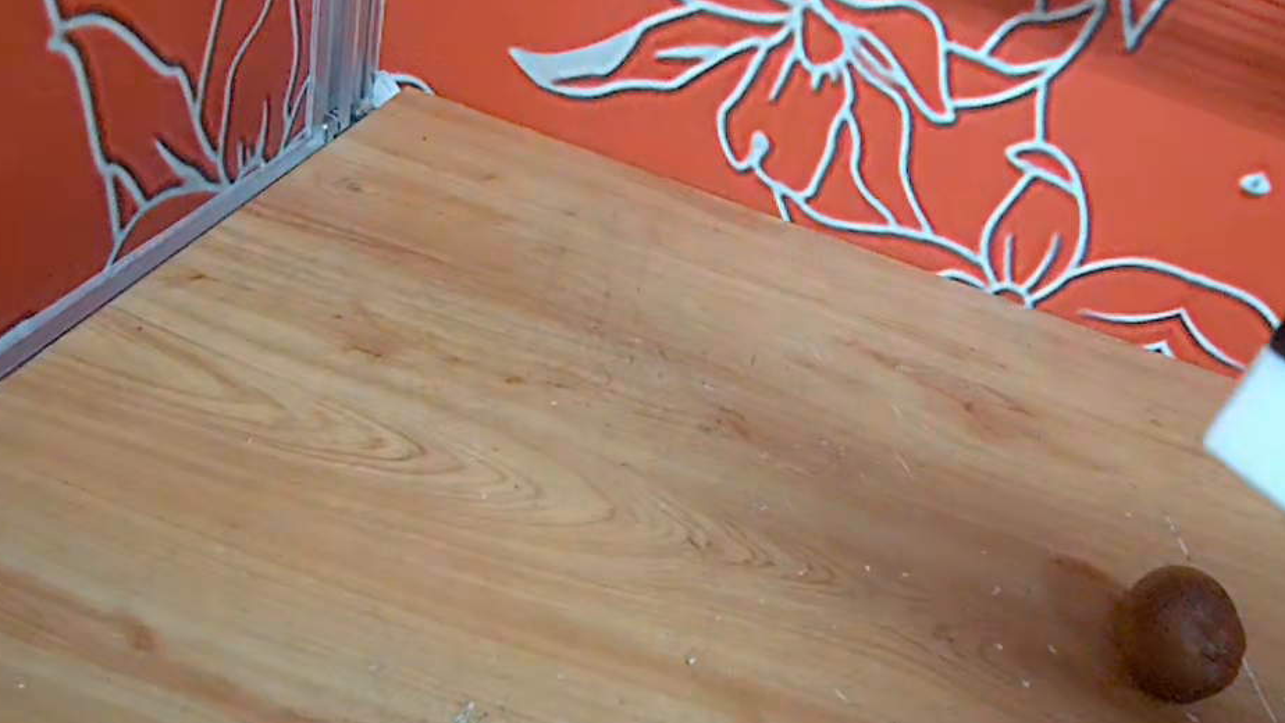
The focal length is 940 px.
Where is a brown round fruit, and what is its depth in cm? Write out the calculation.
Pixel: (1178, 630)
Opposite edges: (1123, 663), (1234, 607)
Size in pixels = √((1234 - 1123)² + (663 - 607)²) = 124 px
Physical size ≈ 5.1 cm
Depth = focal length · physical size / size in pixels = 940 · 5.1 / 124 = 38.7 cm
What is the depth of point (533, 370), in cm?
47.3
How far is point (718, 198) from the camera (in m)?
0.691
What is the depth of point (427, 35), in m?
0.672
